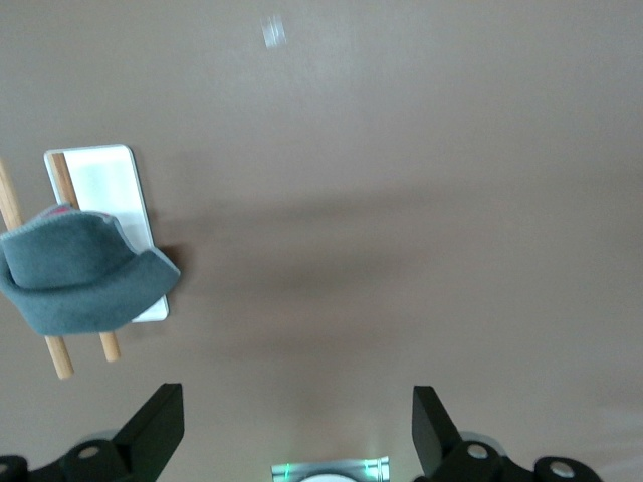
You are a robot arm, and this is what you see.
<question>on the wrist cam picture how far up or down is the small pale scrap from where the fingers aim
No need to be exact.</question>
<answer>up by 0.29m</answer>
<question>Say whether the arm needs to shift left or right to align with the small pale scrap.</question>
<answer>left</answer>
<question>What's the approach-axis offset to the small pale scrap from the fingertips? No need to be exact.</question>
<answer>about 0.31m</answer>
